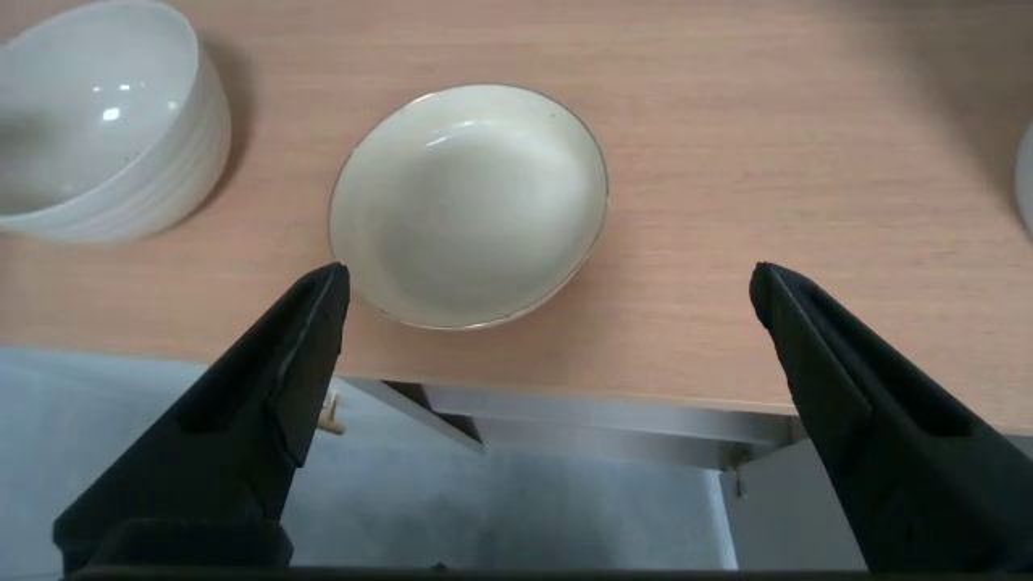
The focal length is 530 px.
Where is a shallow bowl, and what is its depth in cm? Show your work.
Pixel: (470, 207)
Opposite edges: (330, 207), (606, 207)
Size in the image = 606 - 330 = 276 px
Real size ≈ 14.0 cm
Distance = focal length × real size / size in the image = 530 × 14.0 / 276 = 26.9 cm
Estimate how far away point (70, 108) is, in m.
0.313
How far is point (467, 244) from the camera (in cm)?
27.3
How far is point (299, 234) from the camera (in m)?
0.289
